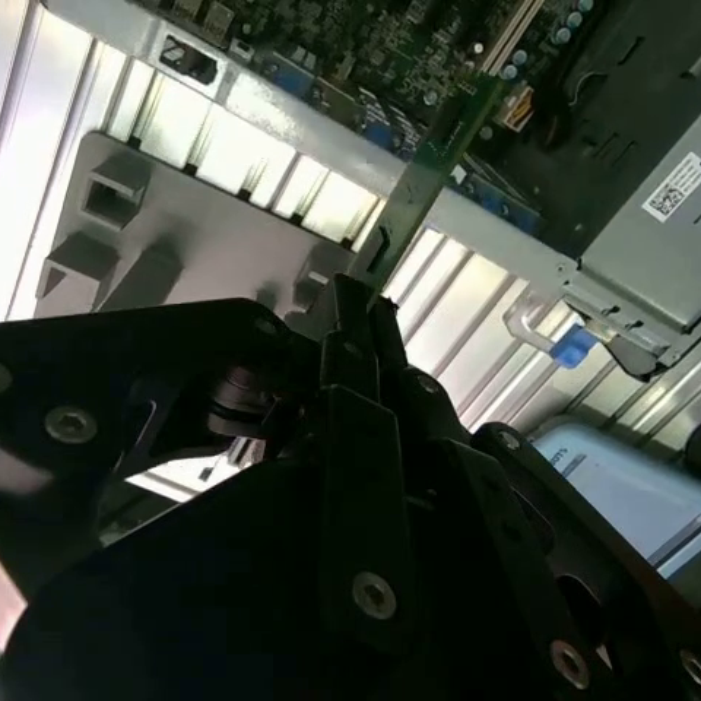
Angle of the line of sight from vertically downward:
32 deg
